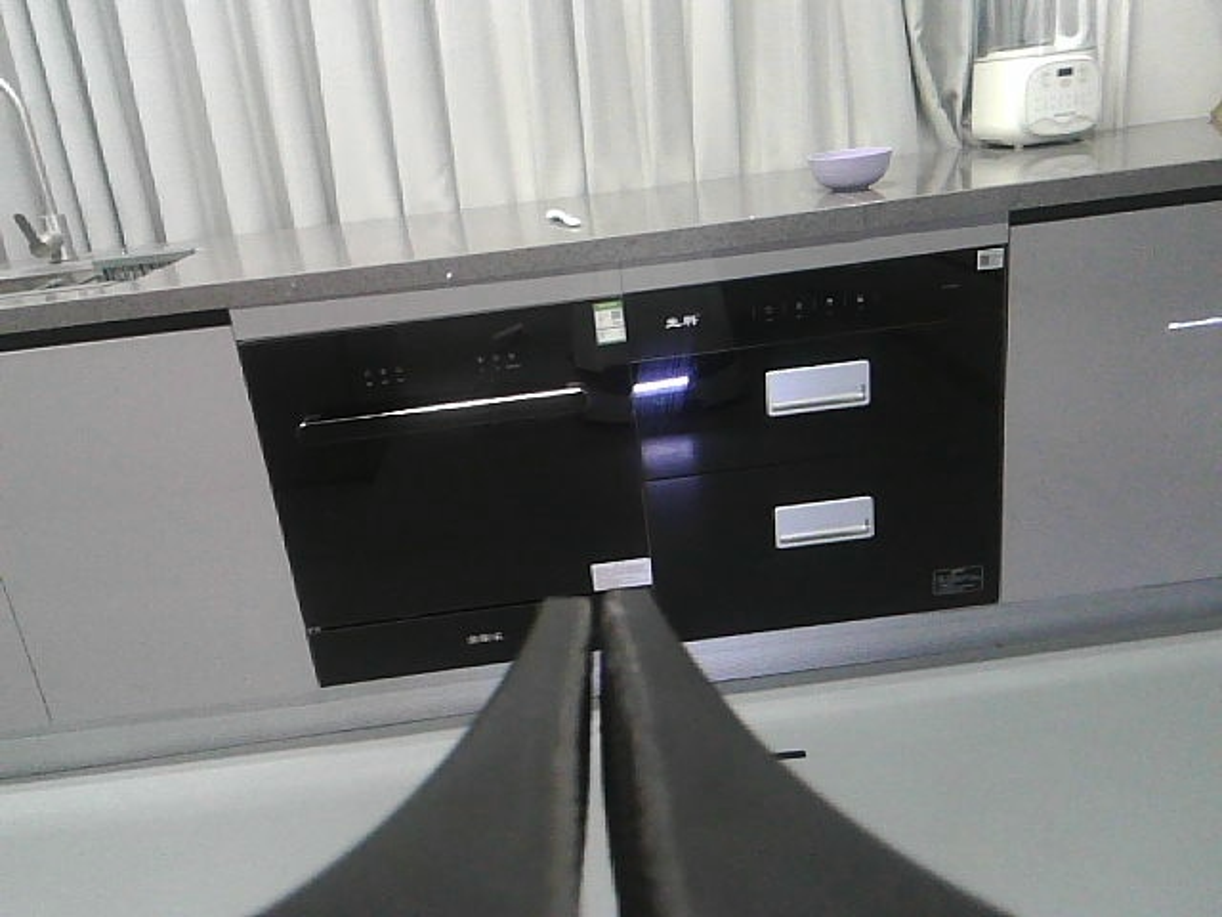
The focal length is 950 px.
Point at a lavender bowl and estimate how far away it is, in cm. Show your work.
Location: (848, 169)
Opposite edges: (812, 170), (888, 170)
Size in pixels = 888 - 812 = 76 px
True size ≈ 11.7 cm
Distance = focal length · true size / size in pixels = 950 · 11.7 / 76 = 146.2 cm
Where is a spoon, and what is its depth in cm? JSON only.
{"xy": [564, 218], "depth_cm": 159.9}
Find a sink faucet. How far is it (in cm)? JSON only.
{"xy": [54, 239], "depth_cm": 182.8}
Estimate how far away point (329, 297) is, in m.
1.42
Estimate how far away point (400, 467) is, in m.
1.50
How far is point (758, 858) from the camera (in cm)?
6.5
